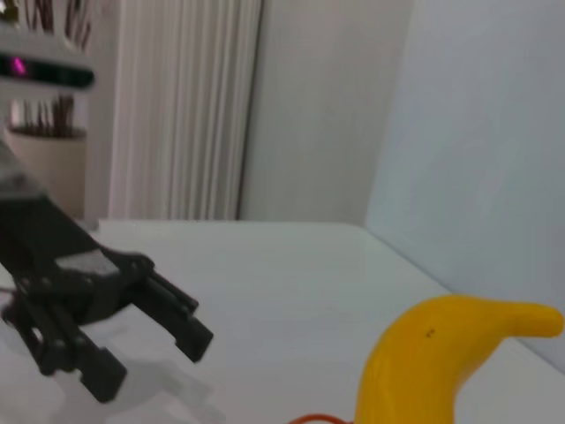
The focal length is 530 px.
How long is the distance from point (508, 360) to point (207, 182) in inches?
55.86

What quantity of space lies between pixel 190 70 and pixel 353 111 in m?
0.720

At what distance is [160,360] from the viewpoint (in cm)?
37.8

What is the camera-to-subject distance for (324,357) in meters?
0.413

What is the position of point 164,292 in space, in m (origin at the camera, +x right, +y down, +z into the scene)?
(-0.072, 0.046, 0.312)

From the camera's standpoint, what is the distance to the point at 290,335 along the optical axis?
43.8 centimetres

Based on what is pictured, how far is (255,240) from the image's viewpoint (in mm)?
644

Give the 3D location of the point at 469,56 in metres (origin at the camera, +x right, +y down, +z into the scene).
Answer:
(0.196, -0.170, 0.585)

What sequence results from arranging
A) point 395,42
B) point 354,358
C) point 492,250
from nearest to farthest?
point 354,358 → point 492,250 → point 395,42

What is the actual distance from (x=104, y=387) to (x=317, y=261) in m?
0.377

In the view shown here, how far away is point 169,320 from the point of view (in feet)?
1.018

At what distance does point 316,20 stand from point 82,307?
3.853ft

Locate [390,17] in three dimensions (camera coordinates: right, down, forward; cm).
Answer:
(19.2, -36.8, 101.1)

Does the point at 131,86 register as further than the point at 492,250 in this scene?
Yes

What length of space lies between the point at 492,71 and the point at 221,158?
130.0 cm

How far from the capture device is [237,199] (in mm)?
1835

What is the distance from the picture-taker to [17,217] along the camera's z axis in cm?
30.8

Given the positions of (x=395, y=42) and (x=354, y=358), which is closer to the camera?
(x=354, y=358)

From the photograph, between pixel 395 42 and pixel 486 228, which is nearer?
pixel 486 228

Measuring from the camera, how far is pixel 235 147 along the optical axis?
178.2 cm

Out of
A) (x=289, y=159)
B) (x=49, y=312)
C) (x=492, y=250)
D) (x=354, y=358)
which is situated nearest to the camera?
(x=49, y=312)

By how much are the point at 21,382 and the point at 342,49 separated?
0.997m

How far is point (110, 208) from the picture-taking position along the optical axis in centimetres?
170.3
